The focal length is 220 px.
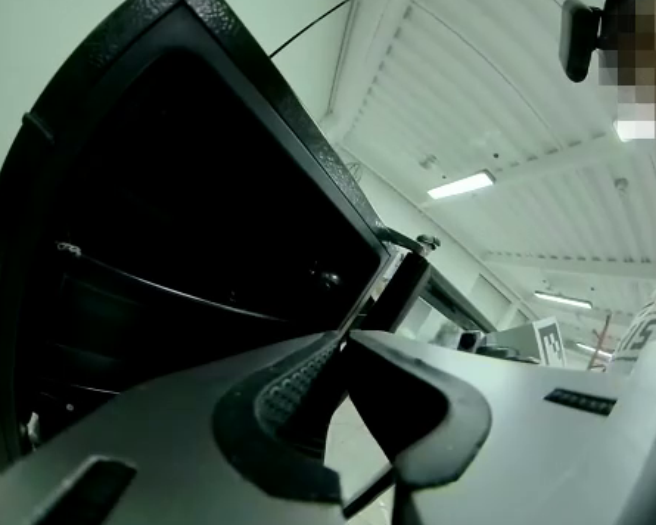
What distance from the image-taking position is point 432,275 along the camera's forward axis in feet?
0.889

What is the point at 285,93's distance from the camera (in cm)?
10.9

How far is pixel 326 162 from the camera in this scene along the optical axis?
157 millimetres

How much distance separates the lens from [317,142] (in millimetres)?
142

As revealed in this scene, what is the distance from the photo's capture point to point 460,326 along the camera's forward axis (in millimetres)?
355

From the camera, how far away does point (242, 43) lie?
0.258 feet

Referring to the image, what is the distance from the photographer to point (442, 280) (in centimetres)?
27.9

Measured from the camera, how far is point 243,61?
0.085m

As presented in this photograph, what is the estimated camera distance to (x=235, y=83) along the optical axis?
9.1cm
